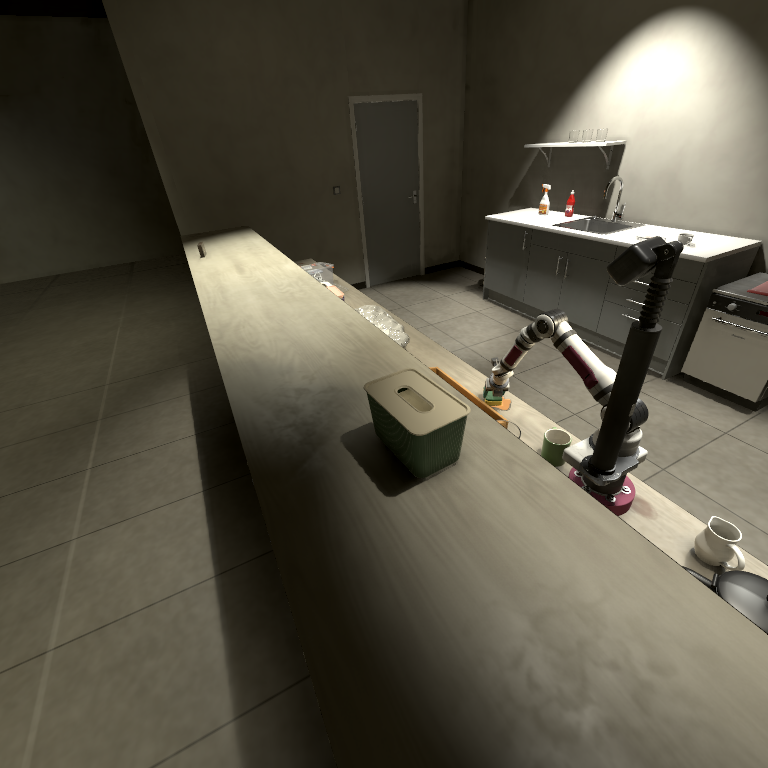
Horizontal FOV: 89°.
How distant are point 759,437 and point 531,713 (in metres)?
2.825

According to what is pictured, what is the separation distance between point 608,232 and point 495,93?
2.308m

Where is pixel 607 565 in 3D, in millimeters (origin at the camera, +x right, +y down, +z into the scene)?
(333, 270, 577)

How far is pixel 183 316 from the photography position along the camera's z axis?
15.495 feet

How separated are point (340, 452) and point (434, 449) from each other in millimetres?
221

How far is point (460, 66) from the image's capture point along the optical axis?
14.490 ft

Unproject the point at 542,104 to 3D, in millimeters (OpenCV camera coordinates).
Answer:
(1529, -2696, 3740)

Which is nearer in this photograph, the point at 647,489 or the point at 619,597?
the point at 619,597

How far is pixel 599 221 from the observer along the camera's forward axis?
3.455 m

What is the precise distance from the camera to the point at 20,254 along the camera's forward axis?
21.612 feet

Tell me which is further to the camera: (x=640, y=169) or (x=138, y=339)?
(x=138, y=339)

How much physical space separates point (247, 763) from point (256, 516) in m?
1.015

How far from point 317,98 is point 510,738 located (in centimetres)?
487.7

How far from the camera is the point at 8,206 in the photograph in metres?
6.259

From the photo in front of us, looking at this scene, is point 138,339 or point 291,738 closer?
point 291,738

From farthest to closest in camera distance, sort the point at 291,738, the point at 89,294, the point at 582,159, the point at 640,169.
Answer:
the point at 89,294 → the point at 582,159 → the point at 640,169 → the point at 291,738

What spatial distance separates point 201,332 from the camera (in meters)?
4.270

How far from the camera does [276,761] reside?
126.0 cm

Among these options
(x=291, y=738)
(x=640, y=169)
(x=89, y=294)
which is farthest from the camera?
(x=89, y=294)

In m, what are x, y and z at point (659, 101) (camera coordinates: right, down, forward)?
(2.056, -2.108, 2.893)

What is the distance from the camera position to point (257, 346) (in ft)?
4.231

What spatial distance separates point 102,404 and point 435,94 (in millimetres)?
4693

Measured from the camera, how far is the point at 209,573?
183.6cm
